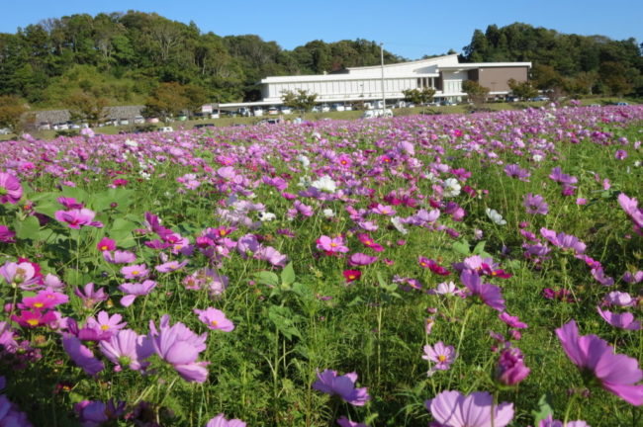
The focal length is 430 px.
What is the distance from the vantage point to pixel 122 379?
1032 millimetres

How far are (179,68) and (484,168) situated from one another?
64189 millimetres

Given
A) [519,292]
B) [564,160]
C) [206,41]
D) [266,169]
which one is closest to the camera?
[519,292]

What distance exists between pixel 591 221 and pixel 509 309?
131cm

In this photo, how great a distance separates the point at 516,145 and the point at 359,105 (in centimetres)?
4716

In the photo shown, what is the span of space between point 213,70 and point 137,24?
64.5 feet

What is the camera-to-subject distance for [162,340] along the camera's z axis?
588 millimetres

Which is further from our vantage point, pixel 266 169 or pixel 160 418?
pixel 266 169

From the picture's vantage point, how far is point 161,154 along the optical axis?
163 inches

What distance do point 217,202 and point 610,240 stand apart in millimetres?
2110

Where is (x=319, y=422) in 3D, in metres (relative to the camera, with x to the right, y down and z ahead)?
(-0.01, 0.48, 0.98)

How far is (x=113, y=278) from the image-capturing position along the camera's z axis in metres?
1.18

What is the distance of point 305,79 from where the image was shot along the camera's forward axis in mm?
52625

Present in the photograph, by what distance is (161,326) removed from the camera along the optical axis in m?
0.64

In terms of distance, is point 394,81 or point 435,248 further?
point 394,81

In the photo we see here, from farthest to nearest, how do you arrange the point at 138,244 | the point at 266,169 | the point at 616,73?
the point at 616,73 → the point at 266,169 → the point at 138,244

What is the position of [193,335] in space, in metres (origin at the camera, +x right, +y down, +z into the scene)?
(-0.19, 0.18, 0.64)

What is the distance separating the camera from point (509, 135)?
4234 millimetres

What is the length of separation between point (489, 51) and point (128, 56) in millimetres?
60649

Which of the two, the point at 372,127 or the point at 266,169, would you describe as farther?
the point at 372,127

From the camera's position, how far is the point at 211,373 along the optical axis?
1090mm

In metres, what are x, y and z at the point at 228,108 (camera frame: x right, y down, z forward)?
(-11.79, -13.29, 53.66)

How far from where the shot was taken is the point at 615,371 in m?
0.51
